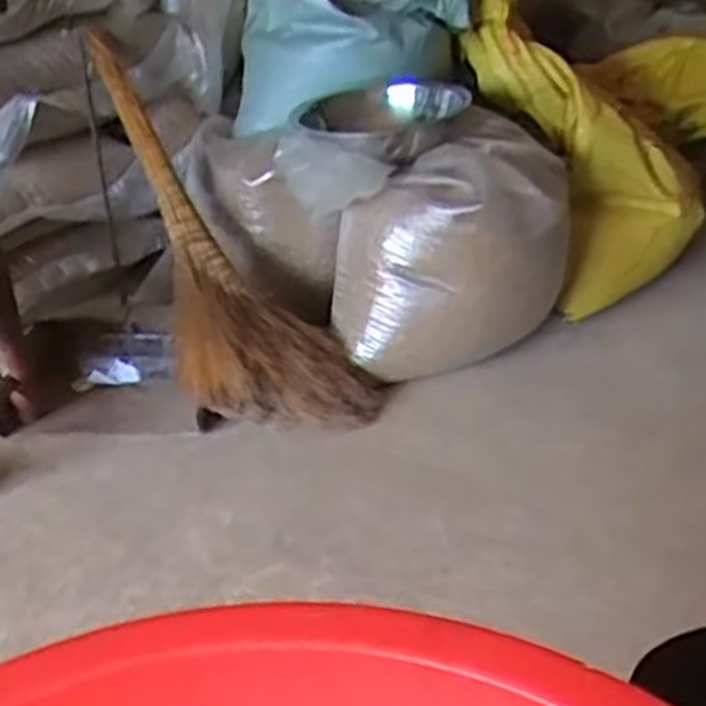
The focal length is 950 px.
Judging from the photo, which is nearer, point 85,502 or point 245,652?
point 245,652

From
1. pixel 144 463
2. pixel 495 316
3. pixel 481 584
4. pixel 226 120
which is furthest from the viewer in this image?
pixel 226 120

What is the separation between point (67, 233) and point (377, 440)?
721 mm

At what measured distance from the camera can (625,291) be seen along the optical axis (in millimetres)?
1923

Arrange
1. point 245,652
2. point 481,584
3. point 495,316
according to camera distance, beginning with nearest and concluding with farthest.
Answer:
point 245,652
point 481,584
point 495,316

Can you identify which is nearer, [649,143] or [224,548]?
[224,548]

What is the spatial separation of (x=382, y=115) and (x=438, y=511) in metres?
0.688

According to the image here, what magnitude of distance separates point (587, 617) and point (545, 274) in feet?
1.859

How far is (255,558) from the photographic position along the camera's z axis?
125.1 centimetres

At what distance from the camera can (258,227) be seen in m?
1.579

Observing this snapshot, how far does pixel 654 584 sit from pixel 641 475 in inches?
8.41

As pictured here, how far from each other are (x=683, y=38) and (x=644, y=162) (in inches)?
33.63

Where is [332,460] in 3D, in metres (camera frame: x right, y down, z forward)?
(-0.029, 0.154, 1.348)

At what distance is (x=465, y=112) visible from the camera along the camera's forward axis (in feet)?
5.008

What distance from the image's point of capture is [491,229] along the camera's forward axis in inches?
55.26

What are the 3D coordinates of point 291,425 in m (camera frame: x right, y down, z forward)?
(-0.089, 0.106, 1.374)

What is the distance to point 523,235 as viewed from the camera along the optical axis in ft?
4.698

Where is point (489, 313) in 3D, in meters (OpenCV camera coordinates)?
(0.218, -0.062, 1.524)

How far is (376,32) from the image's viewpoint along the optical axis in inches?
59.28

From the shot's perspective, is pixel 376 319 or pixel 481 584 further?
pixel 376 319

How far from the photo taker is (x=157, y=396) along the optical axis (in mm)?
1529

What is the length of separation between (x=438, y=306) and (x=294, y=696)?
1054mm

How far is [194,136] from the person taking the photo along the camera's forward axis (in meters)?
1.747
